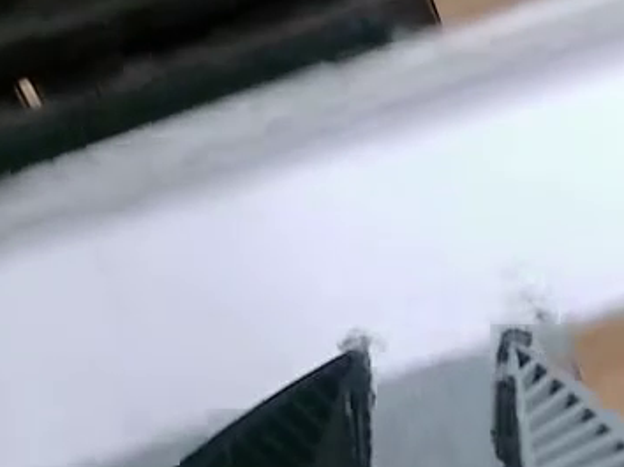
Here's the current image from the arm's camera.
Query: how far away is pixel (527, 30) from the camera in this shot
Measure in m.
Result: about 0.516 metres
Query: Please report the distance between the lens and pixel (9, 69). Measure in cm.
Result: about 64.1 centimetres
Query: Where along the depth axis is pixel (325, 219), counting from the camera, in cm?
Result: about 59.3 centimetres
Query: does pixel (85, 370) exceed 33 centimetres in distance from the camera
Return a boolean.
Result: true
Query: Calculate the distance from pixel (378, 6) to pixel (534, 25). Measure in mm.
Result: about 107 millimetres
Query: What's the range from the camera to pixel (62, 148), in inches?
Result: about 21.2 inches
